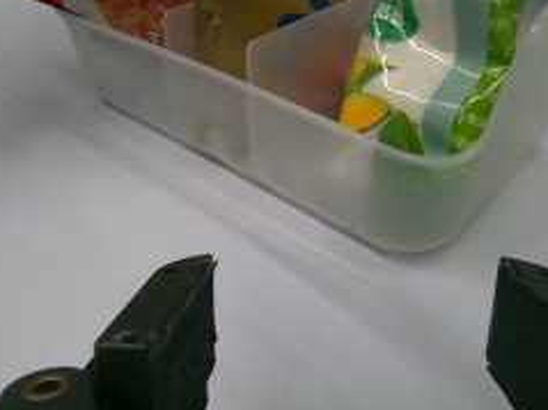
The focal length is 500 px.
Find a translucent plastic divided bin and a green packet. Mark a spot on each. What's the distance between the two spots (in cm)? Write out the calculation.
Translucent plastic divided bin: at (400, 200), depth ≈ 16.5 cm
Green packet: at (434, 56), depth ≈ 15.7 cm
Offset across the image ≈ 4.6 cm
Depth offset = 16.5 - 15.7 = 0.8 cm
Distance = sqrt(offset across the image^2 + depth offset^2) = sqrt(4.6^2 + 0.8^2) = 4.7 cm
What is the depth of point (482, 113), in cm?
15.1
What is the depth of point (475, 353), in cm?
16.1
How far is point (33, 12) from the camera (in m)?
0.38
